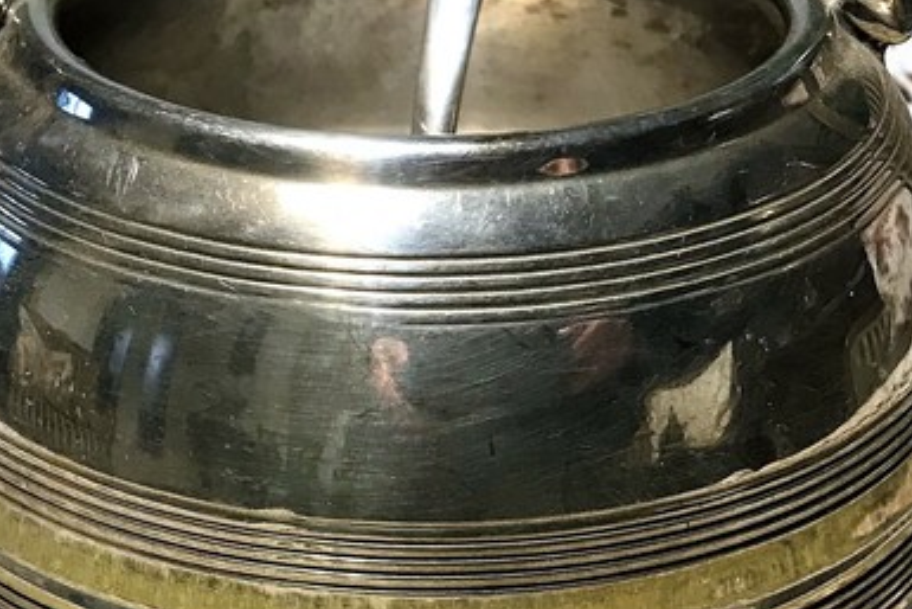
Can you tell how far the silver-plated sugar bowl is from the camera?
26.0 centimeters
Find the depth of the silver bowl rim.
26.3 centimeters
